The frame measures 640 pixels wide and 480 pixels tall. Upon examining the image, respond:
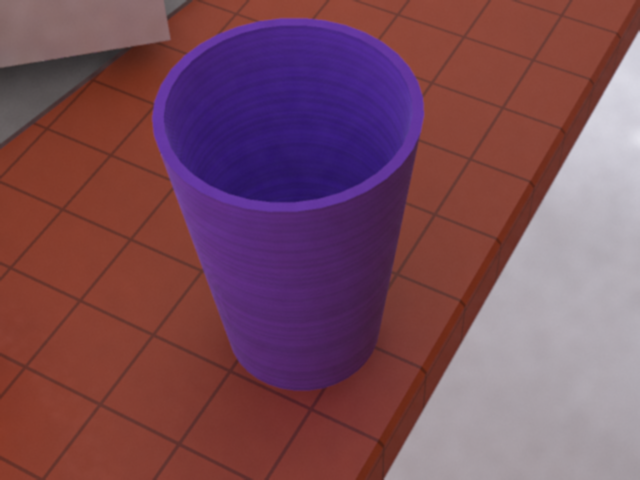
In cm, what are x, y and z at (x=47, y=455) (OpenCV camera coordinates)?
(-8.5, 6.7, 36.4)

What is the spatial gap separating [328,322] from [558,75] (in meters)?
0.177

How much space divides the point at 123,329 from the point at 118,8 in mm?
129

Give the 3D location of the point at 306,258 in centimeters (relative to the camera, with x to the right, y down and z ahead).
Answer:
(-0.4, 0.5, 30.8)

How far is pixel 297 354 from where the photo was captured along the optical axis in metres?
0.354

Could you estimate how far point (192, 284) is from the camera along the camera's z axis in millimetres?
404

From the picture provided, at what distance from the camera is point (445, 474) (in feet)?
4.253

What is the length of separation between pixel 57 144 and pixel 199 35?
0.258 ft

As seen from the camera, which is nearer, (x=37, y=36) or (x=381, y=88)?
(x=381, y=88)

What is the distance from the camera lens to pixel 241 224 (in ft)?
0.976

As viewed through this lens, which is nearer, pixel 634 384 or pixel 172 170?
pixel 172 170

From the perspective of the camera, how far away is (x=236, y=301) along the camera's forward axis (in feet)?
1.107

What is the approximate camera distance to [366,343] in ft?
1.210

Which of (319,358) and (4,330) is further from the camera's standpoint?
(4,330)

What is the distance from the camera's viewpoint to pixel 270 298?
32.7cm

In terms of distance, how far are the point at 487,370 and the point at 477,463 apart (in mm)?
123

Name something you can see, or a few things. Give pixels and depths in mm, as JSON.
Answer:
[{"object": "cup", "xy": [293, 146], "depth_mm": 364}]

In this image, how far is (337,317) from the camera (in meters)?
0.340
